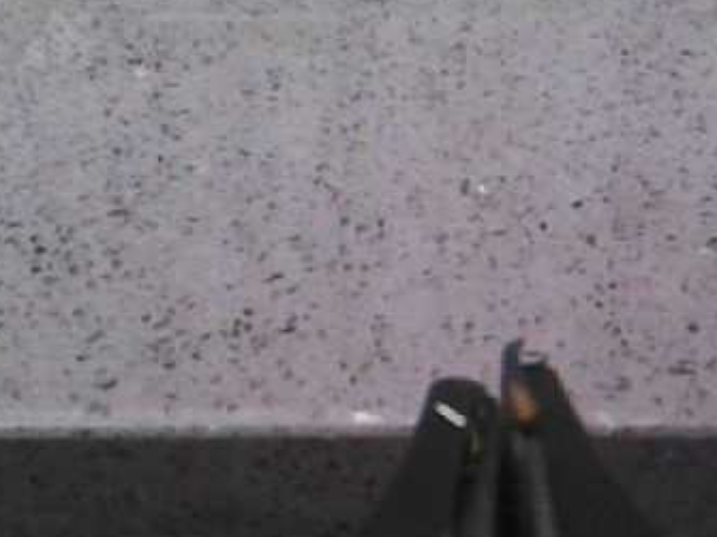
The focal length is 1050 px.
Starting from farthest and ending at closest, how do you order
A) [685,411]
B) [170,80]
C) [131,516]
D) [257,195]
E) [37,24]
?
[37,24], [170,80], [257,195], [131,516], [685,411]

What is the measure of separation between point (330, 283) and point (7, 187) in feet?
0.256

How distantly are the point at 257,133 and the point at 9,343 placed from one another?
0.072 meters

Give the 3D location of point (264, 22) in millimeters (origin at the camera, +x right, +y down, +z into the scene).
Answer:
(-25, -65, 279)

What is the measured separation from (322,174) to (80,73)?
0.250ft

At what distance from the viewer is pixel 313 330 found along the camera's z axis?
0.638ft

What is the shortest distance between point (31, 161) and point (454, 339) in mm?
108

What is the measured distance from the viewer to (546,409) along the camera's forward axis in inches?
4.03

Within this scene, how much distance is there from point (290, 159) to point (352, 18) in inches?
2.48

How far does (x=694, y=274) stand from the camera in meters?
0.196

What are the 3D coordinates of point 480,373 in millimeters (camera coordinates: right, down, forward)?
(21, 18, 183)

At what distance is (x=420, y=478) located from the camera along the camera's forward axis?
9.2 centimetres

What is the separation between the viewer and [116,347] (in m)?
0.196

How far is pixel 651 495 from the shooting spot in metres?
0.179

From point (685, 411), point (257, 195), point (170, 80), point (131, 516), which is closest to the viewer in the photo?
point (685, 411)

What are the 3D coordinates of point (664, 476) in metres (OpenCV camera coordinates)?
(0.051, 0.035, 0.176)

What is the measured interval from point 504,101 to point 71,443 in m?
0.121

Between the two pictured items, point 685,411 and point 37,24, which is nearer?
point 685,411

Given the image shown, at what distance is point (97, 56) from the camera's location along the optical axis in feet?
0.892

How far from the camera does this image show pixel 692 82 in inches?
9.55

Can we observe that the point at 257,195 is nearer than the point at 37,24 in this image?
Yes

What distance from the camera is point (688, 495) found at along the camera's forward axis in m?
0.178
